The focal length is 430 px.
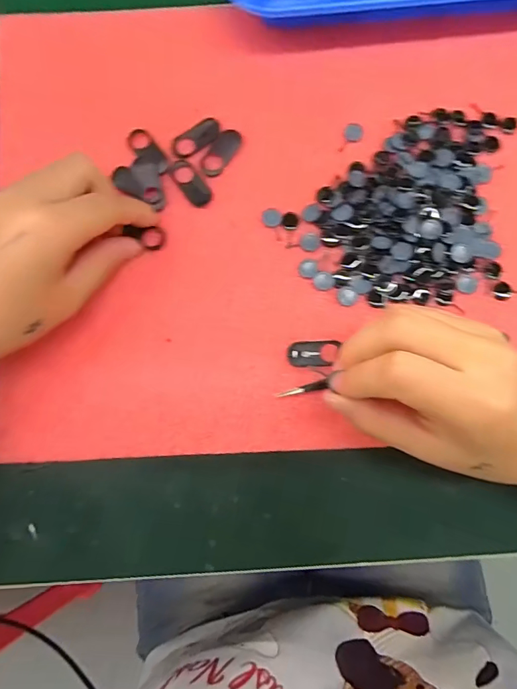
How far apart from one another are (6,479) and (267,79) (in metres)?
0.277

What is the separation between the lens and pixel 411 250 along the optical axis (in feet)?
0.780

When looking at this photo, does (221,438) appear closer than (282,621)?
Yes

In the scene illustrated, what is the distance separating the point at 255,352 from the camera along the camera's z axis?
23.8 cm

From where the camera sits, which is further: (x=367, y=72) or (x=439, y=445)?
(x=367, y=72)

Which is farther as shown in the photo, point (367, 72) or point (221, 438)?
point (367, 72)

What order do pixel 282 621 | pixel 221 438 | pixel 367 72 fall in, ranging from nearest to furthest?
pixel 221 438, pixel 367 72, pixel 282 621

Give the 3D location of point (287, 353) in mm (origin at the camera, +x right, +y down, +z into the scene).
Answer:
(16, 5, 235)

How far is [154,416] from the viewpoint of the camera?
236 millimetres

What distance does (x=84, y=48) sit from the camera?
259 mm

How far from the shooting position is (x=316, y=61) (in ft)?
0.849

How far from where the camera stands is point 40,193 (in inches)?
7.69

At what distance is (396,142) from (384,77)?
4.3 centimetres

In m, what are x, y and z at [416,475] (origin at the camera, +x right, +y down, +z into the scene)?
(0.089, 0.074, 0.245)

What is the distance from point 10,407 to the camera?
23.9cm

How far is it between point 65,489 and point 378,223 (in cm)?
23.2

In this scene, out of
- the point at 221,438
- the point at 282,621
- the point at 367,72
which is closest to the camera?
the point at 221,438

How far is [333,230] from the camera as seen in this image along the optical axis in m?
0.242

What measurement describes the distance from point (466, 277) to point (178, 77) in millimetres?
206

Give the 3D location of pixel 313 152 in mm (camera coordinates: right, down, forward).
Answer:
(32, -111, 250)

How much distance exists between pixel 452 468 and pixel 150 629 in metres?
0.401

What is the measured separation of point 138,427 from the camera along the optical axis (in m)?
0.235

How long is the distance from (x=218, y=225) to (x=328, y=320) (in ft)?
0.271
